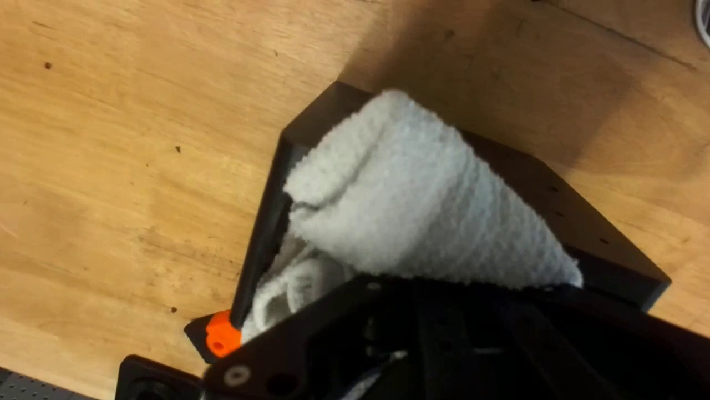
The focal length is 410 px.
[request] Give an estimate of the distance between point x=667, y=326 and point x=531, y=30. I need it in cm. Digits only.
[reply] 17.5
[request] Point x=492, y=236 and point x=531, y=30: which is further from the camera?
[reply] point x=531, y=30
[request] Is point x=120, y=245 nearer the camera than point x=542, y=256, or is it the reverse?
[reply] point x=542, y=256
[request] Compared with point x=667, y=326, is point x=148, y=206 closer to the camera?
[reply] Nope
